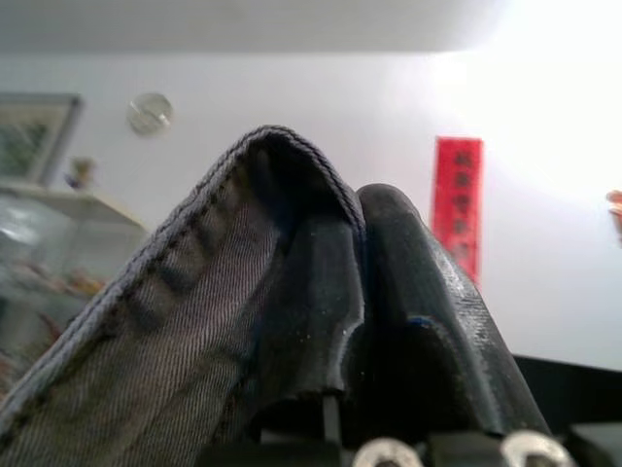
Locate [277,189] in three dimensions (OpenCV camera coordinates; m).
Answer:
(-0.006, -0.008, 0.086)

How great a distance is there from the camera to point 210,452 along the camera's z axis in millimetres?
65

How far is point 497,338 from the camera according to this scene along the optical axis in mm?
67

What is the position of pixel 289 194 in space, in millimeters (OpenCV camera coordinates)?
(-3, -7, 85)

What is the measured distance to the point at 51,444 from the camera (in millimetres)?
83

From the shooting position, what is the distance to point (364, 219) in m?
0.07

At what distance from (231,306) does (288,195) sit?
2.7 centimetres

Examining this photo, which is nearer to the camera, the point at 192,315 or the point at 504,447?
the point at 504,447

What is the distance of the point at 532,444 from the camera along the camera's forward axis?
0.178ft

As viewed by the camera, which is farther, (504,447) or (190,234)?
(190,234)

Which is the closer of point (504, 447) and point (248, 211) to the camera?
point (504, 447)

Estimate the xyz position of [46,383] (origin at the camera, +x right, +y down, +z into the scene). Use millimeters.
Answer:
(-56, 35, 84)

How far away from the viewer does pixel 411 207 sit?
0.07 metres

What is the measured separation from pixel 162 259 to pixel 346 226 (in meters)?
0.04

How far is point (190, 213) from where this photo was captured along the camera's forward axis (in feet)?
0.25

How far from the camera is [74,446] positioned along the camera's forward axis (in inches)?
3.22

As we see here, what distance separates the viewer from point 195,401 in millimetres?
69

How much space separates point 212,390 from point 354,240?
0.04 meters
